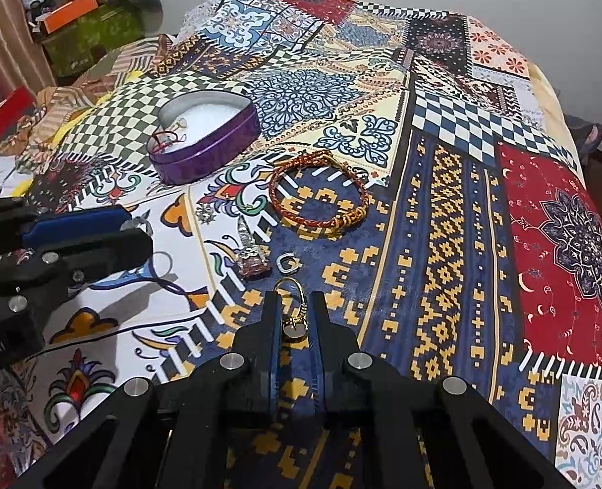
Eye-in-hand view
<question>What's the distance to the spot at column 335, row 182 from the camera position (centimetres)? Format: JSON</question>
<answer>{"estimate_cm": 18.6}</answer>
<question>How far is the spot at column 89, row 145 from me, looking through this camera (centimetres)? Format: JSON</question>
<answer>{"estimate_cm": 29.0}</answer>
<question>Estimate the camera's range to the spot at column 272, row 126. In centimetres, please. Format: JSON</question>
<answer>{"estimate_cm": 26.8}</answer>
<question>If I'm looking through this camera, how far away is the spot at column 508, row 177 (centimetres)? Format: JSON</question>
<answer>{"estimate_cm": 20.9}</answer>
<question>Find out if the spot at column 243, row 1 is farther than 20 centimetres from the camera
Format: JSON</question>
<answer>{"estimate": true}</answer>
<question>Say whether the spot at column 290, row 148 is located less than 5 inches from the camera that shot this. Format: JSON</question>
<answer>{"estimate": false}</answer>
